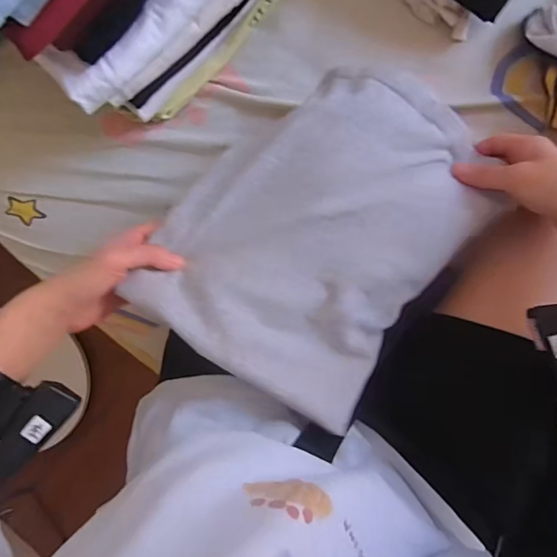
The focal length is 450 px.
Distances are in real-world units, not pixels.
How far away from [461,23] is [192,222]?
364 millimetres

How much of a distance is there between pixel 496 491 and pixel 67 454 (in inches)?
34.52

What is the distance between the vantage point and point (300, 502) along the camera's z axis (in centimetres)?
26.4

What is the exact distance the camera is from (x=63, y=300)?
345 mm

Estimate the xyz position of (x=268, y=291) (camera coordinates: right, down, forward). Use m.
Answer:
(-0.008, 0.011, 0.369)

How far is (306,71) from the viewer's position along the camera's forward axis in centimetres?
50.3

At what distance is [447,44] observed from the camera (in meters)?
0.490

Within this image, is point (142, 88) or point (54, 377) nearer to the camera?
point (142, 88)

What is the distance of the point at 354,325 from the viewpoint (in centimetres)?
38.8

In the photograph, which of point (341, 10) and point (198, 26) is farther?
point (341, 10)

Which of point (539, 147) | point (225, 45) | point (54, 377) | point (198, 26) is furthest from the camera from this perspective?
point (54, 377)

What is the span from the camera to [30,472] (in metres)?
0.921

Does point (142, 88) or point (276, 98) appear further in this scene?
point (276, 98)

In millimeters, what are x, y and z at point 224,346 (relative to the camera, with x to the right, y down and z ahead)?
(-43, 54, 359)

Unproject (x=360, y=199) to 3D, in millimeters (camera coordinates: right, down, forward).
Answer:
(67, -65, 371)

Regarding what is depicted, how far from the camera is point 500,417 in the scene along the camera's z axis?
407 millimetres

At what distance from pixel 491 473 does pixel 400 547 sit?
0.420 ft

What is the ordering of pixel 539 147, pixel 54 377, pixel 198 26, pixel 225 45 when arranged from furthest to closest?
pixel 54 377, pixel 225 45, pixel 198 26, pixel 539 147

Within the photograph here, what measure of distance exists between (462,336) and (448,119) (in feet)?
0.663

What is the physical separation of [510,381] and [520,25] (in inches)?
14.80

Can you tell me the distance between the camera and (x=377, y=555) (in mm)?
309

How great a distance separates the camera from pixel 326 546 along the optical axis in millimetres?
277

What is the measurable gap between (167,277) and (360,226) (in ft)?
0.536
